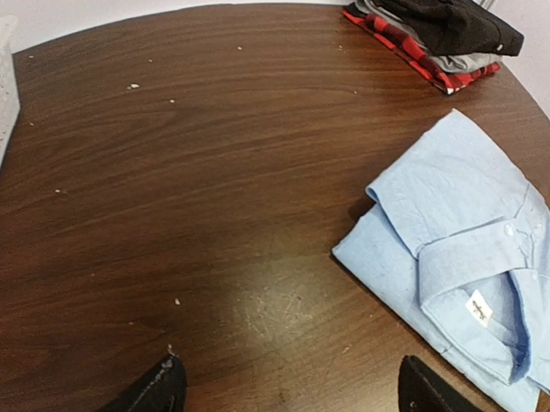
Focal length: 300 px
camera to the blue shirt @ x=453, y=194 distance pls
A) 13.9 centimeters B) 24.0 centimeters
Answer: B)
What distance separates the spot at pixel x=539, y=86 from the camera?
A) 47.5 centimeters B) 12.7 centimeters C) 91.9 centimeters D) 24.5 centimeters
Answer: A)
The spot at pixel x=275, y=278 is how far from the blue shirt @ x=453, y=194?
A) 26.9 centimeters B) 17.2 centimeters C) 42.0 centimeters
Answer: B)
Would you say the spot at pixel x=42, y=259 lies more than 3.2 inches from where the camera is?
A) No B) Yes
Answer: B)
